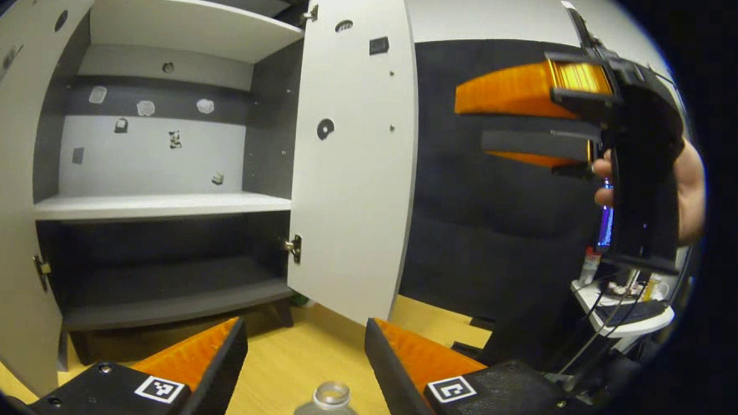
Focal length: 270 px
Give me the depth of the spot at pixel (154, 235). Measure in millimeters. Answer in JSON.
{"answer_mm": 477}
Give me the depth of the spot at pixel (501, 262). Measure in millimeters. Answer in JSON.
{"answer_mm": 1224}
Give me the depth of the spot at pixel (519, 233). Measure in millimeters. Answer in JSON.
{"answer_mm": 1209}
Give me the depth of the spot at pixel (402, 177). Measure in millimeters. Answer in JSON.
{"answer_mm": 352}
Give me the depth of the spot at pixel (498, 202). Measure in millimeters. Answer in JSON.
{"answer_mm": 1225}
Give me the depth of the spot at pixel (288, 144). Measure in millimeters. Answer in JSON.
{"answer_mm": 519}
